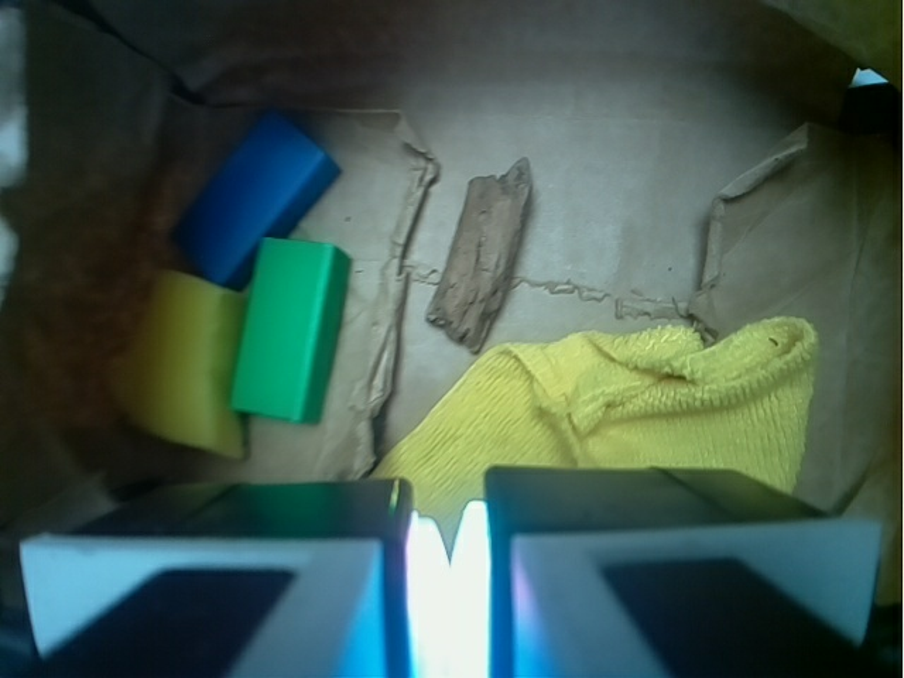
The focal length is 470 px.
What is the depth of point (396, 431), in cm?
16.6
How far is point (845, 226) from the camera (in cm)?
14.0
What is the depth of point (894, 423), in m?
0.132
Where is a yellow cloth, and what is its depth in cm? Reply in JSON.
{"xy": [591, 399], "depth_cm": 13.8}
